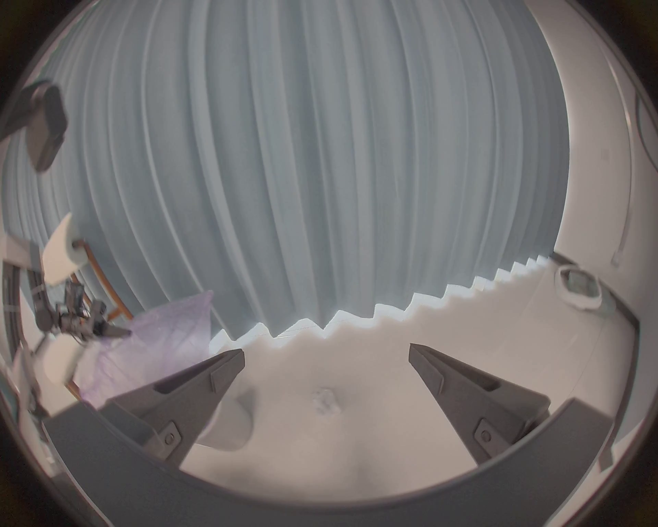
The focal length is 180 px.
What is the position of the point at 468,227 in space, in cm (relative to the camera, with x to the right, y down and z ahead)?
(57.9, -14.9, 59.7)

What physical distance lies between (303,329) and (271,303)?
0.711ft

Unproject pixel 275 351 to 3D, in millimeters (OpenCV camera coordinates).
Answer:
(-217, 362, 677)

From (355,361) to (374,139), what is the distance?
28.38 inches

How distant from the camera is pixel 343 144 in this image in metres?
0.431

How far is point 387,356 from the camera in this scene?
22.97 inches

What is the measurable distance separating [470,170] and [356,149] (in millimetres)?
438

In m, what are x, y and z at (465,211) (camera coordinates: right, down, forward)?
(0.529, -0.203, 0.559)

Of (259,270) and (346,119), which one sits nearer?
(346,119)

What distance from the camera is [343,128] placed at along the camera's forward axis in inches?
16.02

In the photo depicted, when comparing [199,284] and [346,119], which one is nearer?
[346,119]

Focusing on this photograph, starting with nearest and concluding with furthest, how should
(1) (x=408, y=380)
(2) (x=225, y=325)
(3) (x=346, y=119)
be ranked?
(3) (x=346, y=119)
(1) (x=408, y=380)
(2) (x=225, y=325)

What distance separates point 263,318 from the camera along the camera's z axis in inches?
25.62

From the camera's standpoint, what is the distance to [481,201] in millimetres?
537

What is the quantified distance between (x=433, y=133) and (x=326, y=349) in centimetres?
84.4

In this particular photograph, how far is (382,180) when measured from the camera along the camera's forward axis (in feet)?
1.595

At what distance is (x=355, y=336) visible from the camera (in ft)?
2.273

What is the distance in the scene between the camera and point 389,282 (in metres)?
0.694

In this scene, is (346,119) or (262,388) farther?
(262,388)

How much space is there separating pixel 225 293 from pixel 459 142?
99.5 centimetres

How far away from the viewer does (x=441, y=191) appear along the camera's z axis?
1.713 ft

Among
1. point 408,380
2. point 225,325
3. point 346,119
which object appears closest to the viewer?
point 346,119

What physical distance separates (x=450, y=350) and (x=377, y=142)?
2.419 feet
